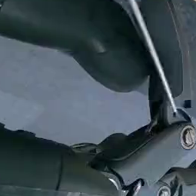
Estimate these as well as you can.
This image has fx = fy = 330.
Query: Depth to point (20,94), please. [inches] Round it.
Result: 71in
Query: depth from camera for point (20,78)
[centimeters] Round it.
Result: 168cm
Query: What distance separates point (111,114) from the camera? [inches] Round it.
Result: 74in
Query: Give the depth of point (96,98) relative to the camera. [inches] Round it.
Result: 69in
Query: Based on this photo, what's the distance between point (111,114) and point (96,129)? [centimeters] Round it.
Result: 21cm
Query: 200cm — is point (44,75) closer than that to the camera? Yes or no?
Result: Yes
